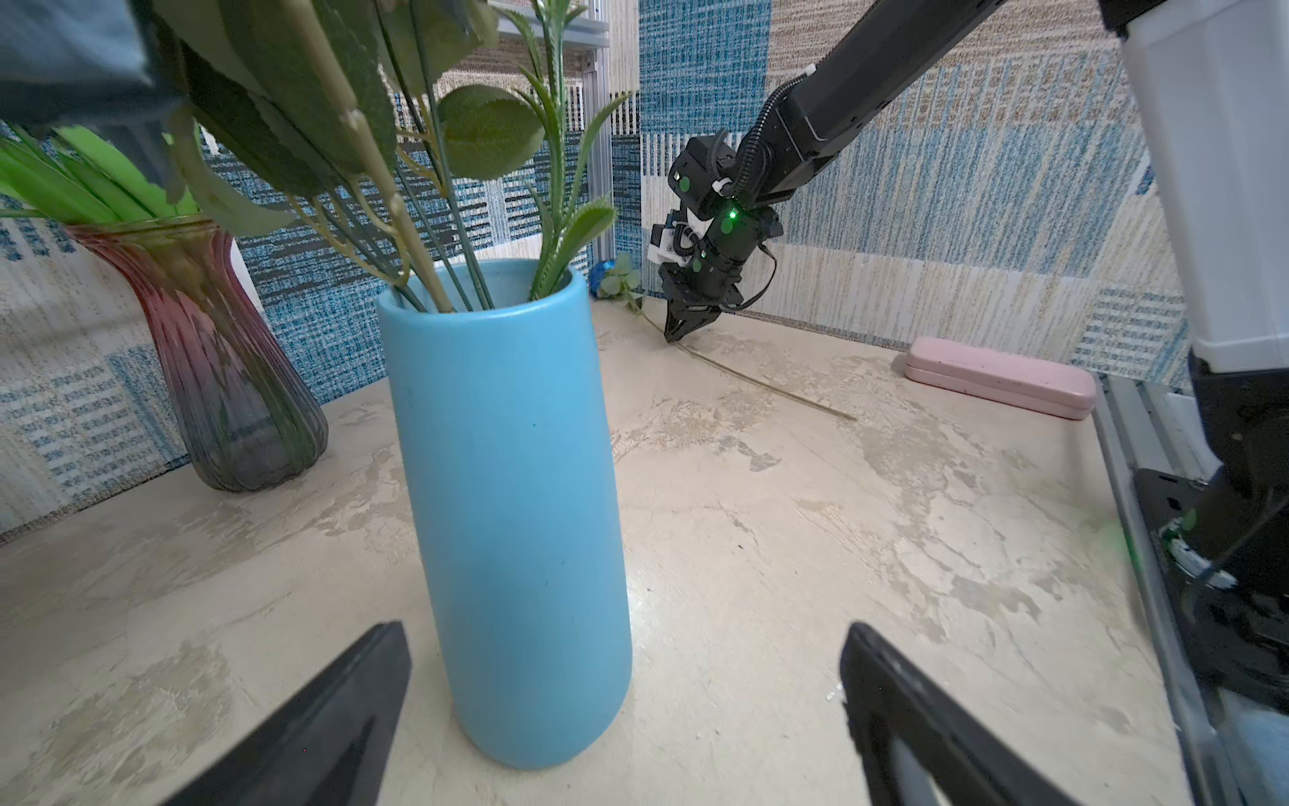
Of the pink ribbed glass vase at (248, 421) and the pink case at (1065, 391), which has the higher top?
The pink ribbed glass vase.
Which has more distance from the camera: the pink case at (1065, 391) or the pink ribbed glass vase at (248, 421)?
The pink case.
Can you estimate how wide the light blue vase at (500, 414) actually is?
7.8 cm.
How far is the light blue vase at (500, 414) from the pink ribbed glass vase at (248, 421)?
37.1 cm.
